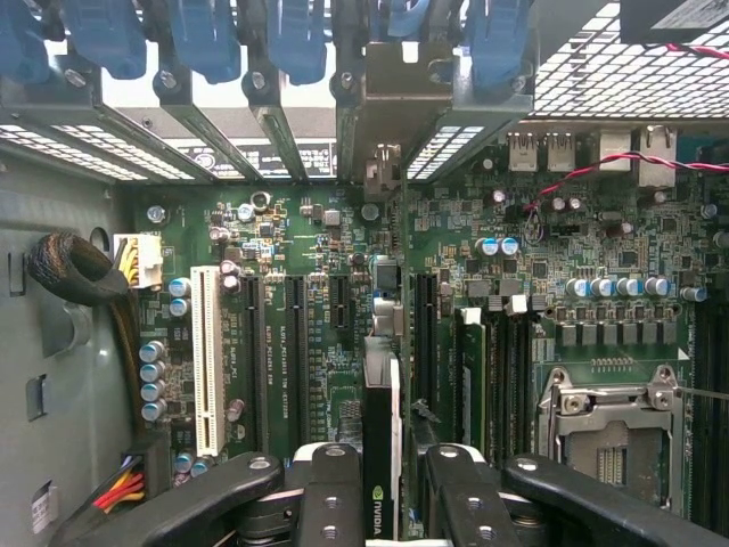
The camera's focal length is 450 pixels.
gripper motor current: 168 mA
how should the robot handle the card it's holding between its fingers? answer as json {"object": "card", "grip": "gentle but firm, by the edges", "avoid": "touching the contacts or bending the board", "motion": "keep it straight and move slowly"}
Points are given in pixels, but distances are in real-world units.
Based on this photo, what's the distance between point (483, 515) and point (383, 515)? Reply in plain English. Around 0.061 m, point to point.
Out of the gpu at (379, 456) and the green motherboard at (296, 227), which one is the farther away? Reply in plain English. That's the green motherboard.
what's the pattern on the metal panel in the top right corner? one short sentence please it has a grid of small holes, like a mesh.
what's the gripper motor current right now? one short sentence the gripper motor current is 168 mA.
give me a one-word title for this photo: motherboard
